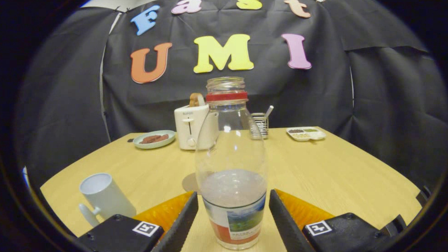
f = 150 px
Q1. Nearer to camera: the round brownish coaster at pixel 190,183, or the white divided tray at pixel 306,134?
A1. round brownish coaster

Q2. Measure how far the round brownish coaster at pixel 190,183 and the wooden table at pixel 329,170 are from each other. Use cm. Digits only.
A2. 35.7

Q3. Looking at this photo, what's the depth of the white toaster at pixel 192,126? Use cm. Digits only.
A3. 50.7

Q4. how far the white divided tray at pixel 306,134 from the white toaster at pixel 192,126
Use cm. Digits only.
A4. 45.2

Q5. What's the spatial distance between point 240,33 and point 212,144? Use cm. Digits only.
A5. 94.7

